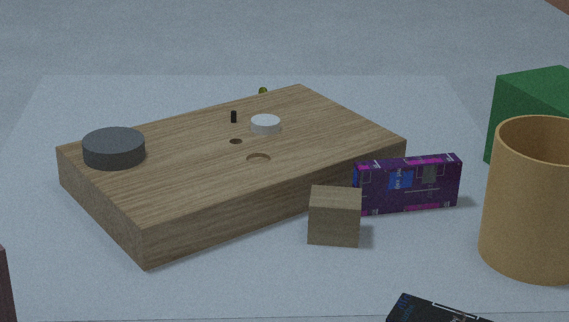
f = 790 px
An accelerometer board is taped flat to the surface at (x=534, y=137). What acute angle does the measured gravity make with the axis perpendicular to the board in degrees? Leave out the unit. 90
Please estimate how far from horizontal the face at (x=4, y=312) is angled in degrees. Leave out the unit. 90
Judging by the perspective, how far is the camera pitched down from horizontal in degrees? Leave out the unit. 28
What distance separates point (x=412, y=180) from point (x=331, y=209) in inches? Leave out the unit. 3
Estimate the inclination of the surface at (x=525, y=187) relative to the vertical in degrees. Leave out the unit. 0
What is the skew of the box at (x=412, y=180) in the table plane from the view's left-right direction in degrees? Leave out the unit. 14
